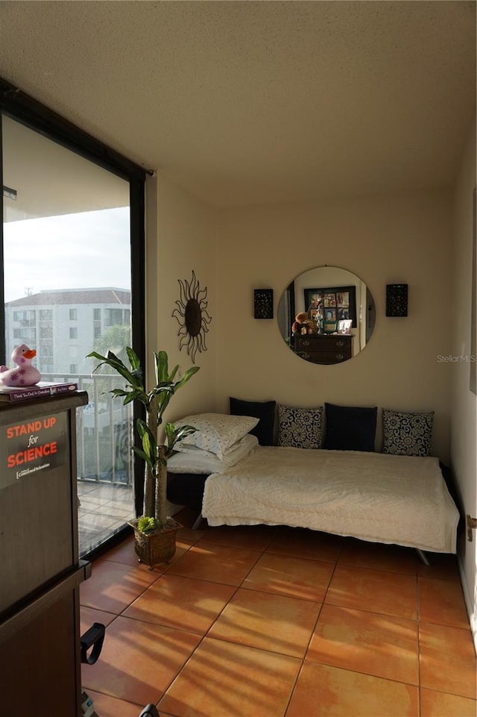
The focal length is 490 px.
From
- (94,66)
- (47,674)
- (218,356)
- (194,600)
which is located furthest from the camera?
(218,356)

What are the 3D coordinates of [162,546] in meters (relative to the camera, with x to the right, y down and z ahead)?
(-0.47, 1.16, 3.00)

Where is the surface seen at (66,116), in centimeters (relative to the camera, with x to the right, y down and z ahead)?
(-95, -134, 271)

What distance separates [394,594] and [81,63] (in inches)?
123

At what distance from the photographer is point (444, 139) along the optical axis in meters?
3.04

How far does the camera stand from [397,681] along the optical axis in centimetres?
204

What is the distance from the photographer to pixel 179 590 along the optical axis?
2758 mm

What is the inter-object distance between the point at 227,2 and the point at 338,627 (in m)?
2.76

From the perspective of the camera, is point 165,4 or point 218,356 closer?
point 165,4

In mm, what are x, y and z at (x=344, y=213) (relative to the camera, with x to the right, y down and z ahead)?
(941, -1288, 4312)

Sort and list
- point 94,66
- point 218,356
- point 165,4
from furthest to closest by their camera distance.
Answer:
point 218,356 > point 94,66 > point 165,4

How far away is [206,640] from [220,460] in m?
1.36

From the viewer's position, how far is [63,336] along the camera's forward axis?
2.82 m

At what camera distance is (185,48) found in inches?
81.1

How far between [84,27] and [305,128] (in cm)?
136

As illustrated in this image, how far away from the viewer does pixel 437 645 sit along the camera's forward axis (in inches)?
89.5

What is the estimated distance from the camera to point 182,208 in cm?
402

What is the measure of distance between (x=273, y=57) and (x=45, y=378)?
1960 mm

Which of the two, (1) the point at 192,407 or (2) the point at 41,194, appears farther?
(1) the point at 192,407

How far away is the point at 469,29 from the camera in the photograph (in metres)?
1.94

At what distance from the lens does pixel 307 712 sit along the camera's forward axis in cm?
186

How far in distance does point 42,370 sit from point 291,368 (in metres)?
2.42

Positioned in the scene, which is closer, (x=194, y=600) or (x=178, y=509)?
(x=194, y=600)
